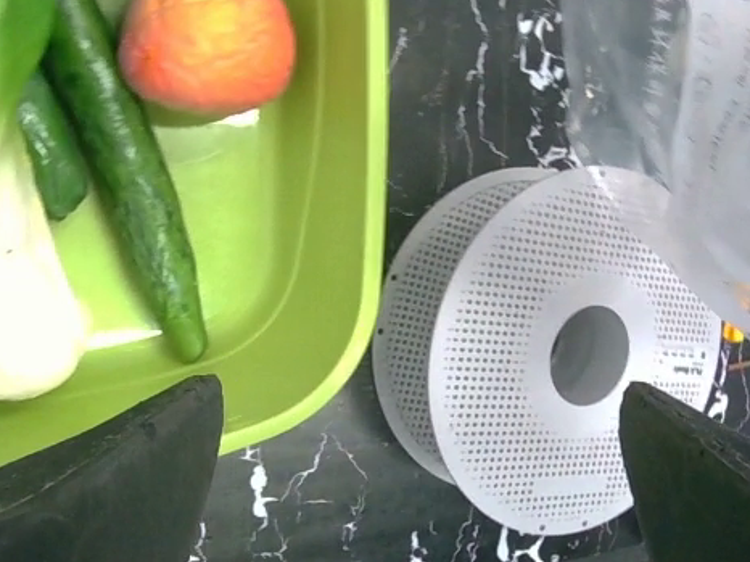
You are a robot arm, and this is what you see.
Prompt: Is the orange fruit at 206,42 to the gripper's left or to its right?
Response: left

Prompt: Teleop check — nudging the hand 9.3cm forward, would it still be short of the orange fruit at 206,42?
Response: yes

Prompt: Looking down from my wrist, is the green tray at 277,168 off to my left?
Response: yes

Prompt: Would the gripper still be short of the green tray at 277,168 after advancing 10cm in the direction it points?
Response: yes

